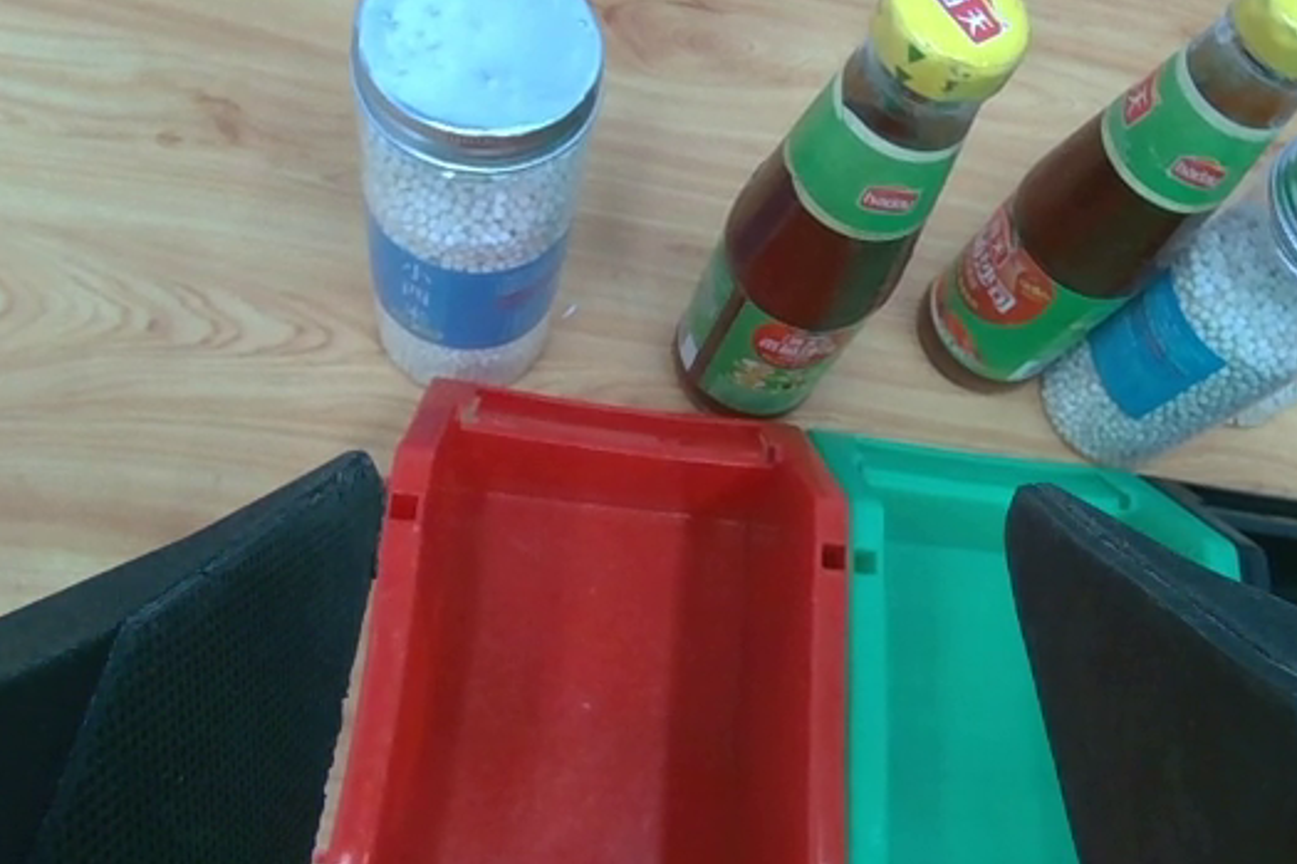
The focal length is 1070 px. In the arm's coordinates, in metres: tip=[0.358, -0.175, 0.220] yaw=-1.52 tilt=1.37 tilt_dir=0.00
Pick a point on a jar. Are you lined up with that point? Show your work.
Jar: at (478, 45)
Where the gripper would land if it went straight down: (553, 729)
Offset right in the image ≈ -0.043 m
Offset up in the image ≈ 0.123 m
Image right, in the arm's axes = (cos(yaw), sin(yaw)) = (cos(-1.52), sin(-1.52)) = (0.051, -0.999)
Image up, in the arm's axes = (-sin(yaw), cos(yaw)) = (0.999, 0.051)
Move = offset right * image right + offset up * image up = -0.043 * (0.051, -0.999) + 0.123 * (0.999, 0.051) = (0.121, 0.049) m
Target = tip + move = (0.358, -0.175) + (0.121, 0.049) = (0.479, -0.126) m
Length of the move = sqrt(0.121^2 + 0.049^2) = 0.131 m
Lined up (within 0.02 m)? 0.131 >= 0.02, so no
